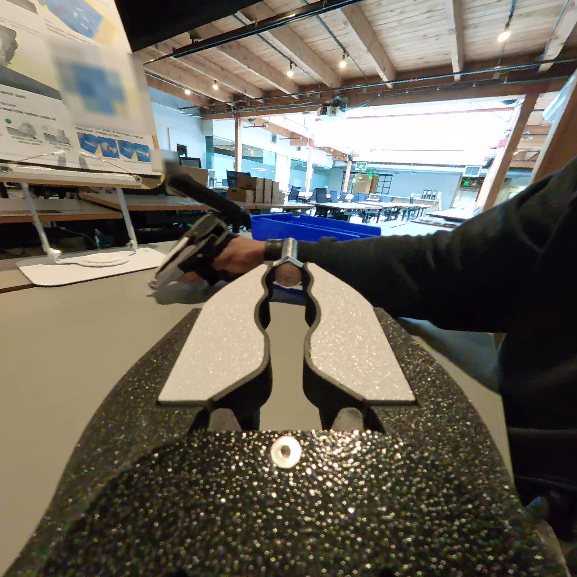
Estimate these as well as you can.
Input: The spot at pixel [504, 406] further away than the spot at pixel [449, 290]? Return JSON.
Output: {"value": false}
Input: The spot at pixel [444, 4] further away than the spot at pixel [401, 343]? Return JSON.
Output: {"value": true}
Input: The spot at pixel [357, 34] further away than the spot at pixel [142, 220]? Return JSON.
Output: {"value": true}
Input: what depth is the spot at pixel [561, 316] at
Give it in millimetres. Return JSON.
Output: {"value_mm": 209}
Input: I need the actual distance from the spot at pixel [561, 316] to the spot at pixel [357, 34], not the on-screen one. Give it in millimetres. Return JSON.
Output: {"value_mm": 5144}
